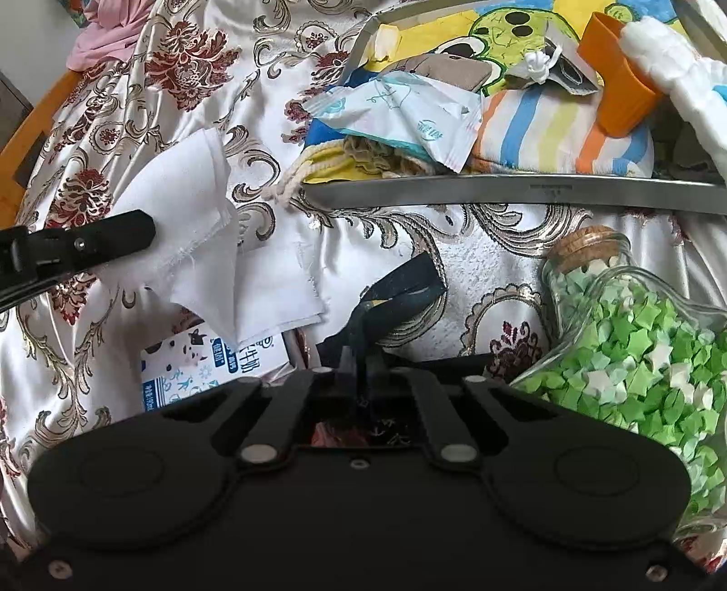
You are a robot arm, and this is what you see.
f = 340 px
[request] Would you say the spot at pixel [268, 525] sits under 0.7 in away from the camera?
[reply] no
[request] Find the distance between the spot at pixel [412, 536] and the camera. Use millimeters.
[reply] 38 mm
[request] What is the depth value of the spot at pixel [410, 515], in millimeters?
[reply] 42 mm
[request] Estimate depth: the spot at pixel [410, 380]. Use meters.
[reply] 0.091 m
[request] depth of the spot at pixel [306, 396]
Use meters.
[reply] 0.080 m
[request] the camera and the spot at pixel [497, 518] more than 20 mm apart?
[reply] yes
